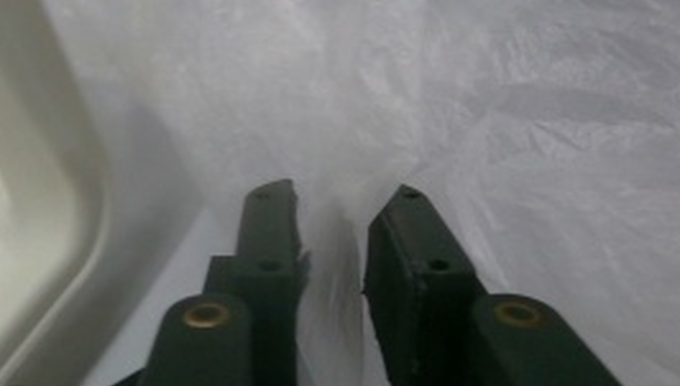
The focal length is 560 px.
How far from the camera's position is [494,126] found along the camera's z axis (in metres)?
0.135

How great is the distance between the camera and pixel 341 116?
4.84 inches

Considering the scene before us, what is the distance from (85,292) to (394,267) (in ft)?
0.222

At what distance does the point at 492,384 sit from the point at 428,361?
14mm

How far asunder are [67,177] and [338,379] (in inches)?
2.14

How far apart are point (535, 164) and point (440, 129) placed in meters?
0.023

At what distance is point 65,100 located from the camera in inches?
2.83

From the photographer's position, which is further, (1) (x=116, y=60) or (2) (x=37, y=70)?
(1) (x=116, y=60)

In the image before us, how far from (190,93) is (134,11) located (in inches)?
1.08

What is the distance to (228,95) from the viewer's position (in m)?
0.124

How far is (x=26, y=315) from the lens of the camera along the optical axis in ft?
0.266

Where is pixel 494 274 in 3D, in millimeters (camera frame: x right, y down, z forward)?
(30, 16, 114)

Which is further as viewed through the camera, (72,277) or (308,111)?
(308,111)

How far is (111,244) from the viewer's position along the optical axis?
116mm

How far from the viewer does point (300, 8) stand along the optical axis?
0.136 metres

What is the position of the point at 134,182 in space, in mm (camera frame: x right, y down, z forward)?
(-47, -2, 123)

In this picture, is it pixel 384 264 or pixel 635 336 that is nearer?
pixel 384 264

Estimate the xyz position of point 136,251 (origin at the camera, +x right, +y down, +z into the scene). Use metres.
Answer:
(-0.044, 0.013, 0.117)

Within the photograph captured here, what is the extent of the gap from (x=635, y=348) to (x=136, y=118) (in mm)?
110

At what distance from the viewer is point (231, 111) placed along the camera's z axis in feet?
0.401

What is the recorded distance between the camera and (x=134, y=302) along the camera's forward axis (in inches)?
4.43
